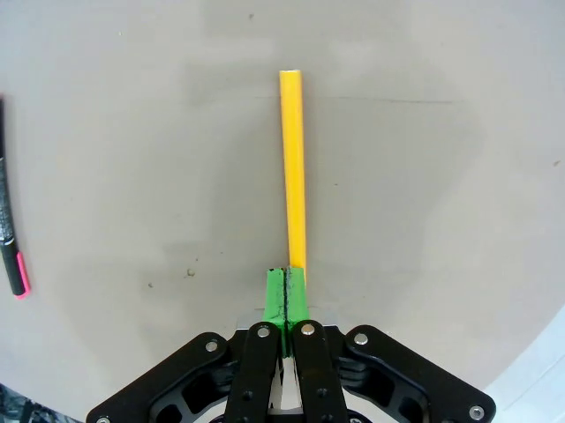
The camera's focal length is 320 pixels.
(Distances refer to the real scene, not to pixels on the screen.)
**how far the point at (463, 248) from the point at (107, 53)
Use a full sentence.**
Taking depth into account, the point at (463, 248) and the point at (107, 53) are 19.5cm apart.

**The point at (463, 248) and the point at (92, 330): how much farther off is the second one? Use a full sentence.**
From the camera, the point at (92, 330) is more distant than the point at (463, 248) by 2.4cm.

**I'm trying to figure out if the point at (179, 293) or the point at (107, 53) is closer to the camera. Which? Use a full sentence.**
Out of the point at (179, 293) and the point at (107, 53), closest to the camera is the point at (107, 53).

**the depth at the point at (56, 368)? Use a full sentence.**
In camera coordinates, the point at (56, 368) has a depth of 20.8cm.

**The point at (512, 81) is how far from the point at (327, 23)? Use a full sentence.**
The distance of the point at (327, 23) from the point at (512, 81) is about 9.1cm.

**Need depth of the point at (512, 81) from the camera. Tell me briefly.**
The point at (512, 81) sits 11.2cm from the camera.

**I'd like the distance from the camera to the point at (327, 23). Use a full sentence.**
The distance between the lens and the point at (327, 23) is 10.3cm.

**How long would a straight line from the point at (92, 330) to the point at (56, 368) be? Use a full sentence.**
Measured point to point, the point at (92, 330) and the point at (56, 368) are 9.5cm apart.

